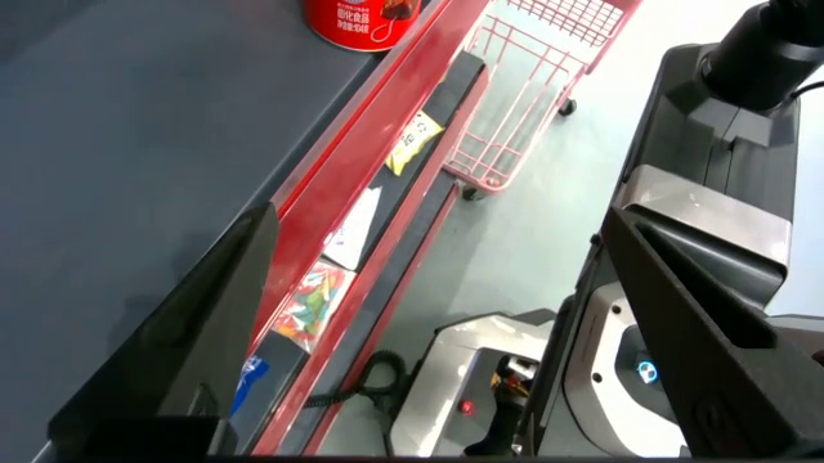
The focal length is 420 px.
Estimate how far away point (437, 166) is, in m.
0.745
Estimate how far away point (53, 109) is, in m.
0.193
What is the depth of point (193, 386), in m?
0.079
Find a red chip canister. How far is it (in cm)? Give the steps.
Location: (365, 25)
Opposite edges: (310, 25), (410, 25)
Size in pixels = 410 - 310 = 100 px
Real size ≈ 5.5 cm
Distance = focal length * real size / size in pixels = 420 * 5.5 / 100 = 23.1 cm
